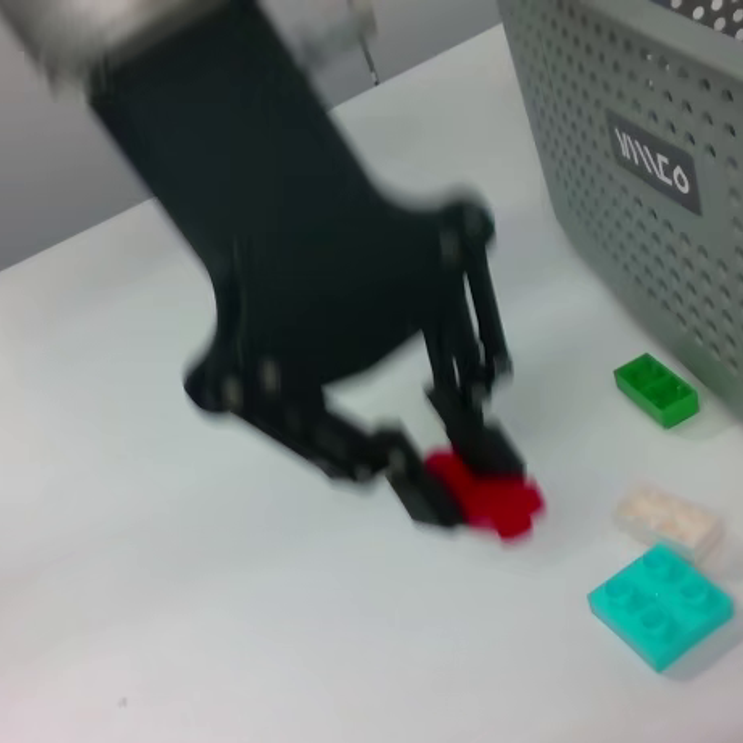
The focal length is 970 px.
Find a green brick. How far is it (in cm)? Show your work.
Position in the image: (655, 390)
Edge pixels: (626, 362), (691, 419)
Apparent span = √((691 − 626)² + (419 − 362)²) = 86 px
Real span ≈ 3.3 cm
Distance = focal length × real span ÷ apparent span = 970 × 3.3 ÷ 86 = 37.2 cm
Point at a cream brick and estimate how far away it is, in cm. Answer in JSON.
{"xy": [668, 521], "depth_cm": 33.0}
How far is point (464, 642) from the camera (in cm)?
33.3
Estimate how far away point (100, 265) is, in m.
0.644
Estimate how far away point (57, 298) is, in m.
0.631
